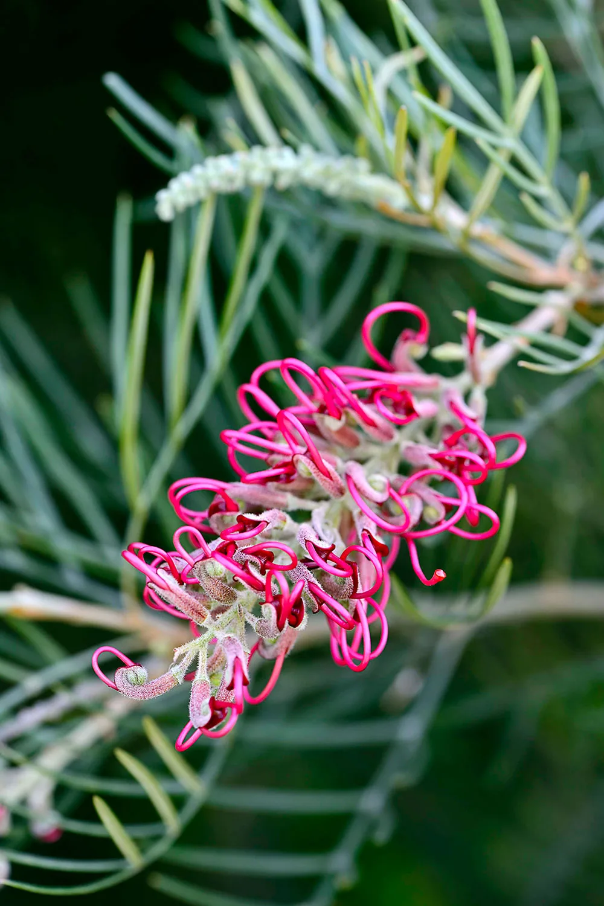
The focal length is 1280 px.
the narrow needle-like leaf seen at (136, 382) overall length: 4.6 cm.
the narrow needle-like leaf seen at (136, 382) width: 0.3 cm.
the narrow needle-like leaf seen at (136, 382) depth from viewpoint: 23.4 cm.
